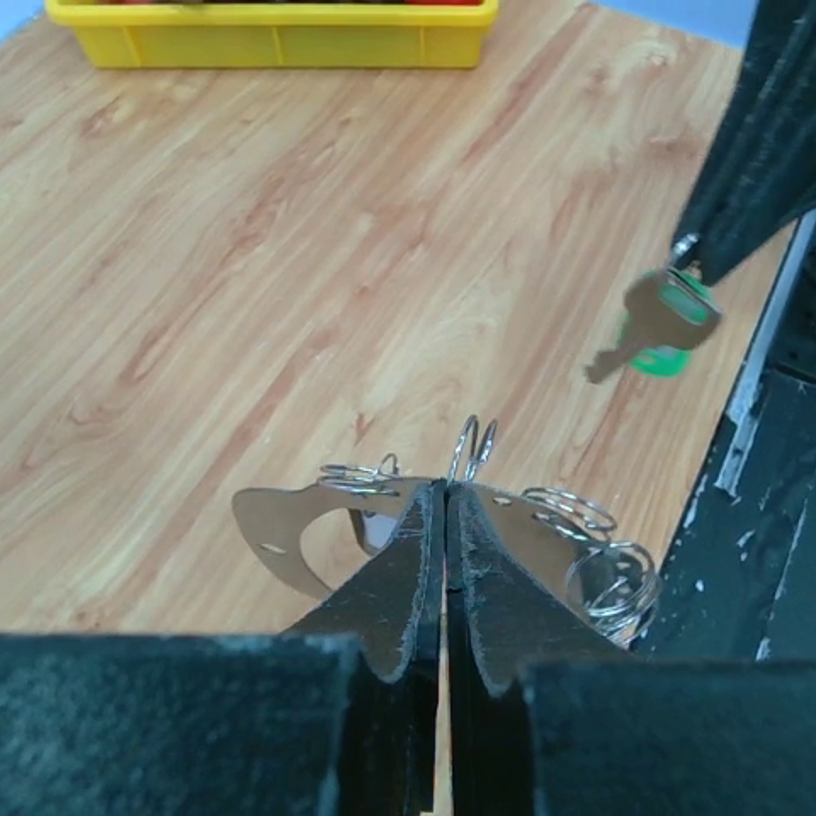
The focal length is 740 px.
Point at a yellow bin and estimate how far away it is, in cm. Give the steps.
Position in the image: (225, 34)
Endpoints: (73, 33), (487, 33)
Span in the image = 487 - 73 = 414 px
Real span ≈ 34.4 cm
Distance = focal length · real span / span in the image = 740 · 34.4 / 414 = 61.5 cm
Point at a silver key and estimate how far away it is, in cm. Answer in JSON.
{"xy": [670, 310], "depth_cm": 19.1}
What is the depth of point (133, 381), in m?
0.488
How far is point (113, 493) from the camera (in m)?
0.448
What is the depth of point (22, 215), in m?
0.561
